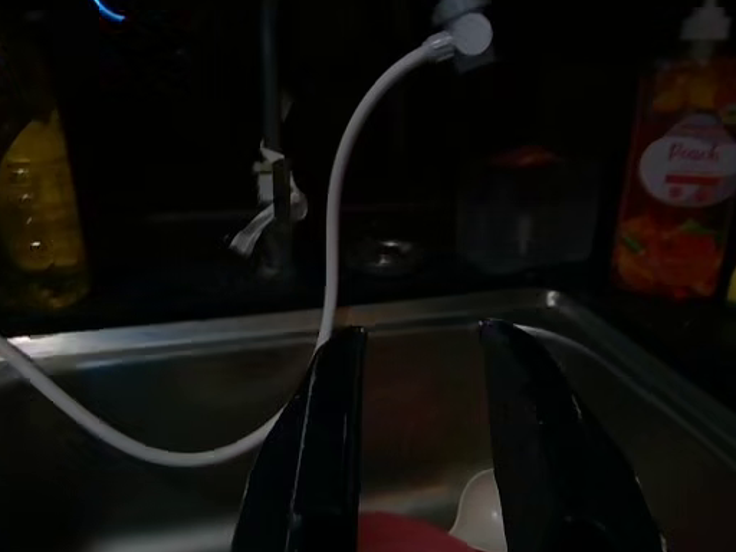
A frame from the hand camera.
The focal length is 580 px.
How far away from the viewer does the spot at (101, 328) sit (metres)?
roughly 0.467 m
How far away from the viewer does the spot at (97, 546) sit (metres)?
roughly 0.477 m
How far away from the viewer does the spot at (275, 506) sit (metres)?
roughly 0.067 m
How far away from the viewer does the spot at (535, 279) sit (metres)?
roughly 0.551 m
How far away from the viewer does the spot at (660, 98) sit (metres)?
roughly 0.441 m
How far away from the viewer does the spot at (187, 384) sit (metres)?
roughly 0.479 m
